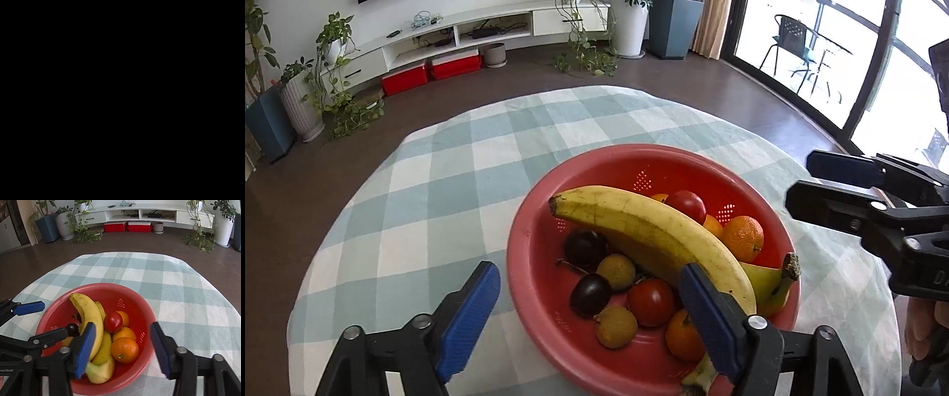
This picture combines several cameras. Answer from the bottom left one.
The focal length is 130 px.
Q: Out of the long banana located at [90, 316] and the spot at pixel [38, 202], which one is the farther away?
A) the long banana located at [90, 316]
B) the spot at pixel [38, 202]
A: B
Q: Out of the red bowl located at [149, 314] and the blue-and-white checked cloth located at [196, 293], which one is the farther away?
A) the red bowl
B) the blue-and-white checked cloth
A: B
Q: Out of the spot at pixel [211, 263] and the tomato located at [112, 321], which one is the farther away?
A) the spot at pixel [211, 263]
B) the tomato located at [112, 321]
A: A
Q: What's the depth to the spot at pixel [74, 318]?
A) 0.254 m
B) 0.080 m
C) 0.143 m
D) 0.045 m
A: A
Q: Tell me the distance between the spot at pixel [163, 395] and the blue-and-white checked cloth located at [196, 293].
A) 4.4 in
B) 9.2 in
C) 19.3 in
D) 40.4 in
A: B
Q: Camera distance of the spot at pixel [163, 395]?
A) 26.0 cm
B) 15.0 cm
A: B
